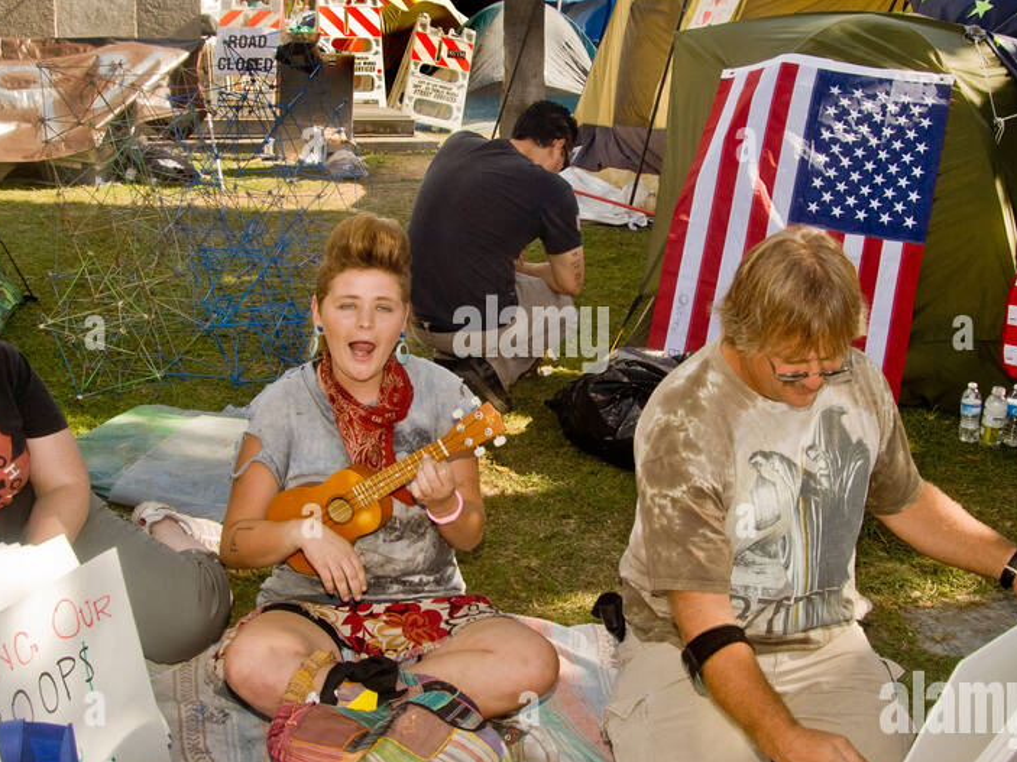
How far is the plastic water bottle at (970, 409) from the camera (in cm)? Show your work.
Opposite edges: (973, 382), (968, 443)
Physical span ≈ 33.0 cm
Span in the image = sqrt((973 - 968)^2 + (443 - 382)^2) = 61 px
Focal length ≈ 1110 px
Distance = focal length * physical span / span in the image = 1110 * 33.0 / 61 = 600.5 cm
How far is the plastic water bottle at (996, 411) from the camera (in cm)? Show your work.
Opposite edges: (997, 384), (992, 445)
Physical span ≈ 32.5 cm
Span in the image = sqrt((997 - 992)^2 + (445 - 384)^2) = 61 px
Distance = focal length * physical span / span in the image = 1110 * 32.5 / 61 = 591.4 cm
